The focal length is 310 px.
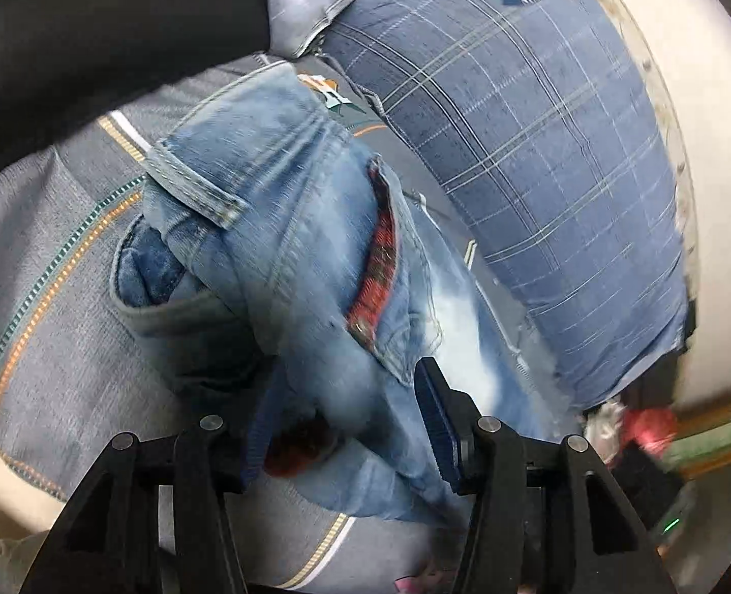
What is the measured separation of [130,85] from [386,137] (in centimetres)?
30.3

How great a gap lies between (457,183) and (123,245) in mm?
448

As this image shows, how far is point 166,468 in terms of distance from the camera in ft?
0.20

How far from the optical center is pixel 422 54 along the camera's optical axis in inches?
13.01

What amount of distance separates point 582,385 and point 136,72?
1016 mm

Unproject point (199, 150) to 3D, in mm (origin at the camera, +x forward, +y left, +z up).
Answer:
(103, 66, 59)

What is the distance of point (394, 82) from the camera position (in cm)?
36.4

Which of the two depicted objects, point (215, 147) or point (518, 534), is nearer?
point (518, 534)

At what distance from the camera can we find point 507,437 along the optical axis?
72 mm

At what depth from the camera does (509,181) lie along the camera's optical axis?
427 millimetres

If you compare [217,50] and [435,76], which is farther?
[435,76]

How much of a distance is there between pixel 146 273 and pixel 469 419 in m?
0.14

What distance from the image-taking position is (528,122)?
36.9 centimetres

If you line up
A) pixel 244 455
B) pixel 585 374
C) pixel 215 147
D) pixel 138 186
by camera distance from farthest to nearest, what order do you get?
pixel 585 374 → pixel 138 186 → pixel 215 147 → pixel 244 455

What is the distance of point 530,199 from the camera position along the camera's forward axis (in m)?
0.44

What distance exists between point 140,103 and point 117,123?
0.03 metres

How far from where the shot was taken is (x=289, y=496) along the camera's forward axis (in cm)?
16.2

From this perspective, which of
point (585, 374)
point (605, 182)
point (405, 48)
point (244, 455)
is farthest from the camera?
point (585, 374)

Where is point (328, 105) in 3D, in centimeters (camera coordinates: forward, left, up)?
(29.8, 3.9, 21.2)

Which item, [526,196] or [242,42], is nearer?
[242,42]

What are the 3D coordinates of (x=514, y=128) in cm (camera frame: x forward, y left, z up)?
(37.7, -22.5, 24.8)

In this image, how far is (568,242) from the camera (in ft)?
1.54

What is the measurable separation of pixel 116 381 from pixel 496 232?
0.53 meters
